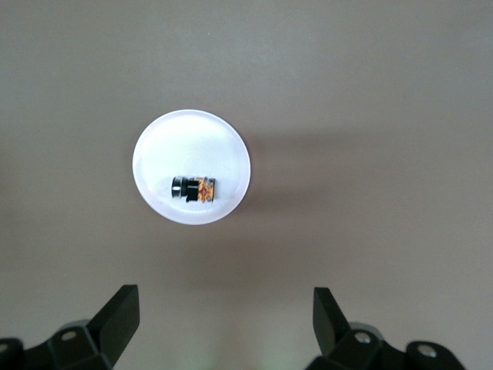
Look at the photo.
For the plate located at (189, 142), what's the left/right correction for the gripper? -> From here, 80 mm left.
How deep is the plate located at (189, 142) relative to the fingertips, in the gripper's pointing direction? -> Roughly 323 mm ahead of the tips.
